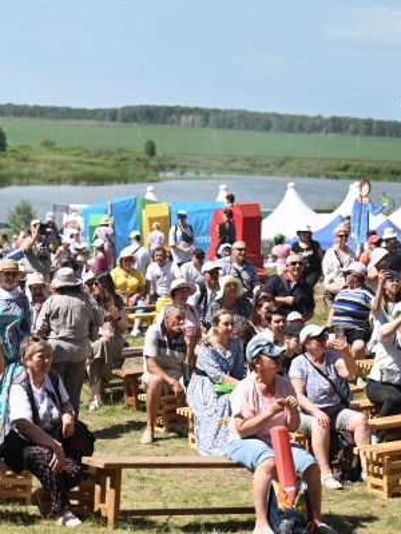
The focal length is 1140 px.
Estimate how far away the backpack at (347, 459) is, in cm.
857.8
